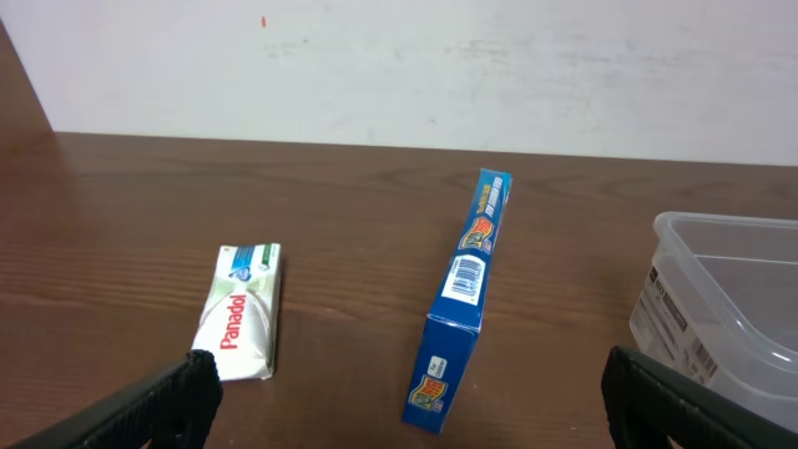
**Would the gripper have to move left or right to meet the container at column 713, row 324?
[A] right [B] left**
A

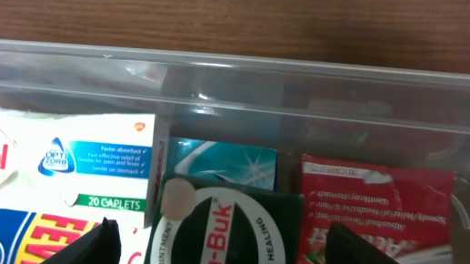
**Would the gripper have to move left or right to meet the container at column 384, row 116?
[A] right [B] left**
A

